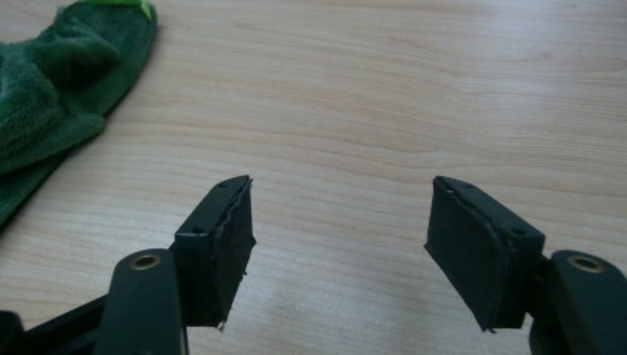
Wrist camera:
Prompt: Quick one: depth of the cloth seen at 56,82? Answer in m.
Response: 0.169 metres

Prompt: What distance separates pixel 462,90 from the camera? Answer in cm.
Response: 18.4 centimetres

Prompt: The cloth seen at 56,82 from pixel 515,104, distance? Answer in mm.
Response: 247 millimetres

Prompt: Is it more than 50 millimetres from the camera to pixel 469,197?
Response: Yes

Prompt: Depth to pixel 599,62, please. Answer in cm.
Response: 18.9 centimetres

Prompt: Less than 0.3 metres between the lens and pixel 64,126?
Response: Yes

